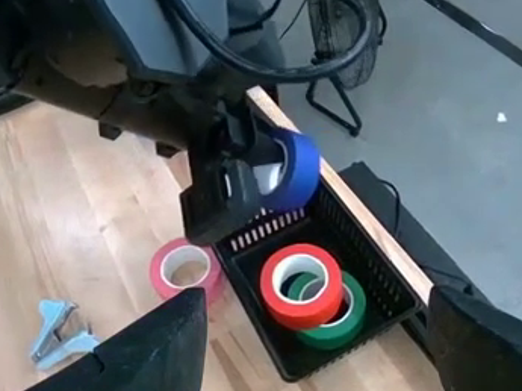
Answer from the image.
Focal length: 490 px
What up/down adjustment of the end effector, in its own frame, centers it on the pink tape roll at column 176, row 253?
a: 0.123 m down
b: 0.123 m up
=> a
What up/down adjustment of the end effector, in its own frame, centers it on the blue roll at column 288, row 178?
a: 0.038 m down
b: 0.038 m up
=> a
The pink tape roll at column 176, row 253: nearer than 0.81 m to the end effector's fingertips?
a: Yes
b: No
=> a
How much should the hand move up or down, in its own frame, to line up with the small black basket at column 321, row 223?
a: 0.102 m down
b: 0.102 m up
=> a
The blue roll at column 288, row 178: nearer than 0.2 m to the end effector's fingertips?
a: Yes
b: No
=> b
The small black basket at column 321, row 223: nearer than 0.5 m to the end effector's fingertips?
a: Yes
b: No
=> a
